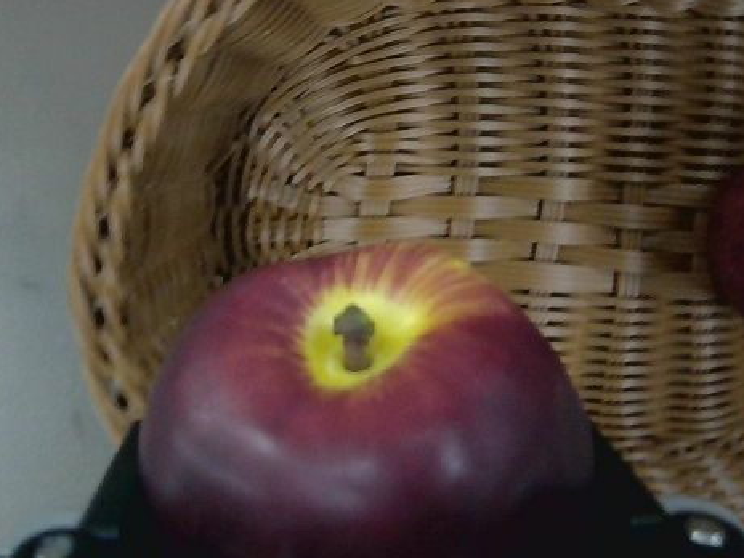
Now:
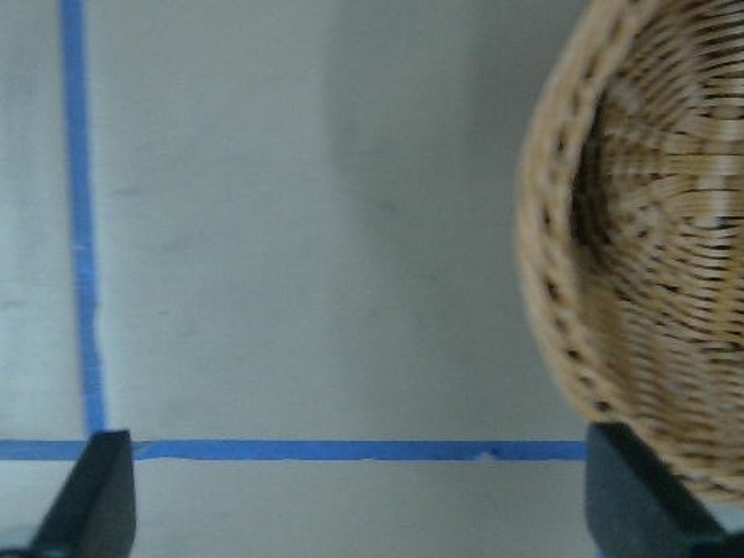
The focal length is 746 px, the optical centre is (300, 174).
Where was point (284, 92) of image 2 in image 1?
out of view
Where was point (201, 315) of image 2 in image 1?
out of view
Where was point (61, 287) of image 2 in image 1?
out of view
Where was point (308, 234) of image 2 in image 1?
out of view
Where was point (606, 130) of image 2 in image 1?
[250, 193]
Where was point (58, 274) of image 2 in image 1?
out of view
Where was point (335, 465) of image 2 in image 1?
out of view
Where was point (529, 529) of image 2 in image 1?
out of view
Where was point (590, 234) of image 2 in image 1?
hidden
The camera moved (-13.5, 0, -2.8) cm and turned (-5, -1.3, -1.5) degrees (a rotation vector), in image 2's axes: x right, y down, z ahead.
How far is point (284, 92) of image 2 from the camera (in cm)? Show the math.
In image 1: out of view, so can't triangulate
Depth ≈ 30.5 cm
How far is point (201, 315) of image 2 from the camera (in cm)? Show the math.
In image 1: out of view, so can't triangulate
Depth ≈ 32.2 cm
